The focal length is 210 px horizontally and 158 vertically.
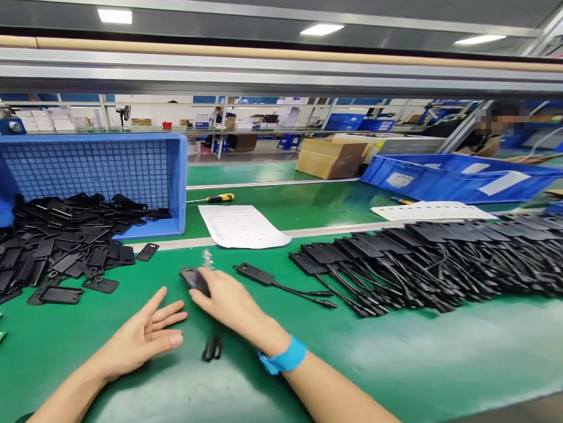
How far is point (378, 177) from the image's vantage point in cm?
136.6

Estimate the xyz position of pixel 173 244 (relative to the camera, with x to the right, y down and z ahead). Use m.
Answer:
(-0.252, 0.118, 0.484)

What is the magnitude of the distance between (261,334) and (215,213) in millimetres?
499

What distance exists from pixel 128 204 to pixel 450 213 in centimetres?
112.7

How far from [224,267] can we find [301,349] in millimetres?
224

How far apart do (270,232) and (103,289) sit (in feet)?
1.557

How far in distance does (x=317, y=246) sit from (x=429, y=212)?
63.7 cm

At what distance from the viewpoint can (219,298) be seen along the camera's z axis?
1.025 feet

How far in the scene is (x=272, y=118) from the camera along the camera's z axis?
17.517 ft

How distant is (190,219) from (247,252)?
231 millimetres

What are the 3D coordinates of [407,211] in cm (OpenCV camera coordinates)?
(40.0, -0.3, 106.4)

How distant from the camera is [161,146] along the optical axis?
1.642 feet

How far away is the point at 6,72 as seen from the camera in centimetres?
14.1

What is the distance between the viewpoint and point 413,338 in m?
0.506

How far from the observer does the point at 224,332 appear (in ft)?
1.134

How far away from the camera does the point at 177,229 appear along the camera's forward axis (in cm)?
53.4

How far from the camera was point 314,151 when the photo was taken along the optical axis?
1303 millimetres

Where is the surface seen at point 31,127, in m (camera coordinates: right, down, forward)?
(-3.356, -1.667, 1.730)
